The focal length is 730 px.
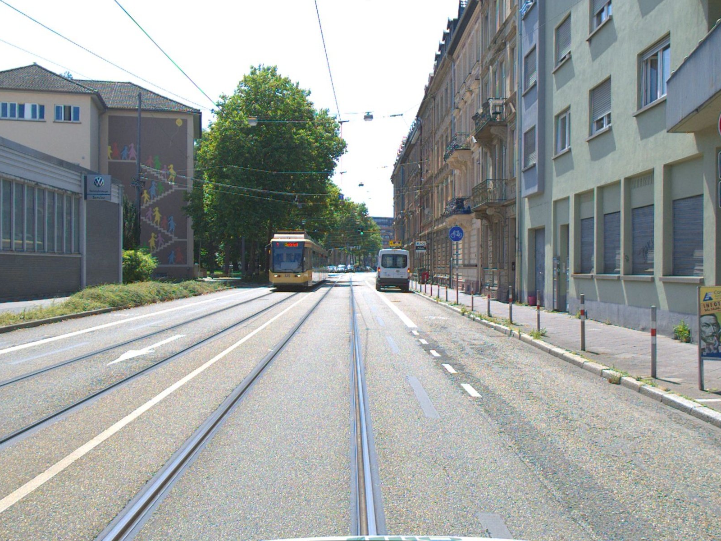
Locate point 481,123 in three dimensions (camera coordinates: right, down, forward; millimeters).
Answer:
(5552, -6409, 33202)

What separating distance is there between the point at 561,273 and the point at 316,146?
3818 cm

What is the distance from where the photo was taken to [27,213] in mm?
29933

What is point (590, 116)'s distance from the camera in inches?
817

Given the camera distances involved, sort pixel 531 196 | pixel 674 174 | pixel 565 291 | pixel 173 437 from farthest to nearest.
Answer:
pixel 531 196 > pixel 565 291 > pixel 674 174 > pixel 173 437

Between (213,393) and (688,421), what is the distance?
5.35 meters

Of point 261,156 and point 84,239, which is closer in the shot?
point 84,239

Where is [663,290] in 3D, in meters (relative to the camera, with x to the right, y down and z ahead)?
(6.60, 0.40, 15.77)

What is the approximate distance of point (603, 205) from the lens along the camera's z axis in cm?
2002

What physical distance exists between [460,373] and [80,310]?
1591 cm

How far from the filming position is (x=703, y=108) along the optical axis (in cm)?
1189

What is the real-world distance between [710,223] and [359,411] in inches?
361

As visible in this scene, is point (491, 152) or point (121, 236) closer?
point (491, 152)

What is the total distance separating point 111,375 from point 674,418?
23.8ft

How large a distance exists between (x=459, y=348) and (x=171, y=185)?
5251 centimetres

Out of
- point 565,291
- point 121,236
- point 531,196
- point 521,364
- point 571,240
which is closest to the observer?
point 521,364

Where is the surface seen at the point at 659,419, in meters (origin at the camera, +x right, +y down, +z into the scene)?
(3.18, 1.51, 7.75)

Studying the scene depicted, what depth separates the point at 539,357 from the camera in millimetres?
13114

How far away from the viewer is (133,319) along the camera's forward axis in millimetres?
20816

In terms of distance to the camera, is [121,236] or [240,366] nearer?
[240,366]

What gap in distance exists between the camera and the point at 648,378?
10075 mm

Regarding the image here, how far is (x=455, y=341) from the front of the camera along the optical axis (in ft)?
51.6

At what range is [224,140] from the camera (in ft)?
187
